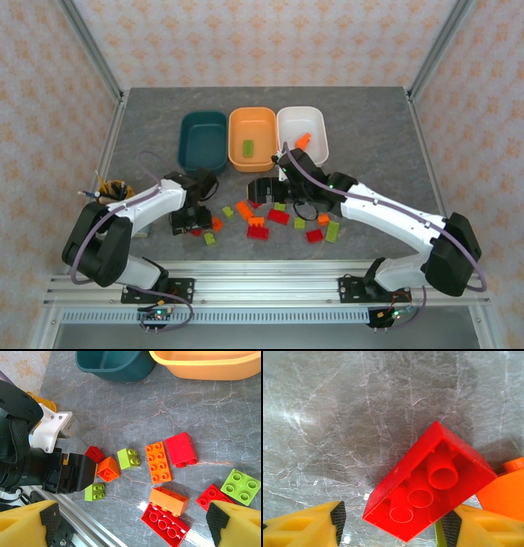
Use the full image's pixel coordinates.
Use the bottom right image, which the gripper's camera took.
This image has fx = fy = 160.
Q: Give the up/down error between the gripper's forward axis and the orange lego at column 507, row 490, measured in the wrist camera view. I need it in metres. Tell me briefly.
A: Looks like 0.020 m up.
Q: With respect to the gripper, is the orange lego at column 507, row 490 located on the left or on the right? Tell me briefly.
A: Confirmed: right.
